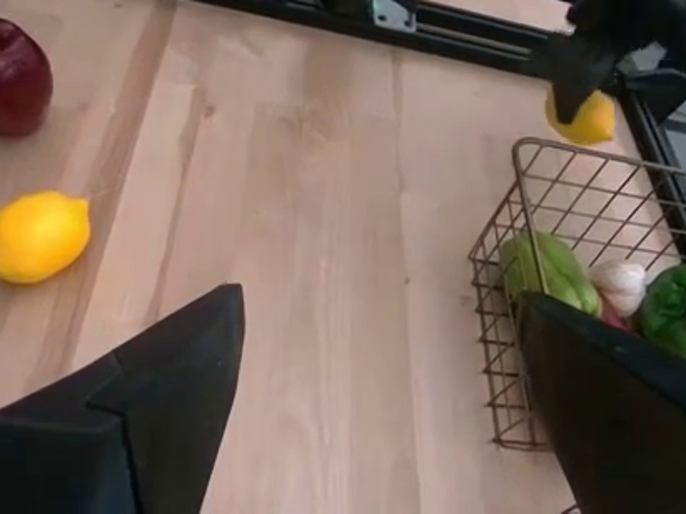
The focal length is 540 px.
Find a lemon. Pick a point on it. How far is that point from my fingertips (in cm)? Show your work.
Where the fingertips would meet: pixel (389, 307), depth ≈ 10.9 cm
Lemon: pixel (39, 229), depth ≈ 34.1 cm
Ahead = object depth − fingertip depth = 34.1 − 10.9 = 23.2 cm
Right of the fingertips ≈ -20.0 cm
Down from the fingertips ≈ -1.0 cm
Straight-line distance = √(ahead² + right² + down²) = √(23.2² + (-20.0)² + (-1.0)²) = 30.6 cm
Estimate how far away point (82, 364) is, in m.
0.347
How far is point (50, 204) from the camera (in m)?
0.352
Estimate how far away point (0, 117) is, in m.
0.392
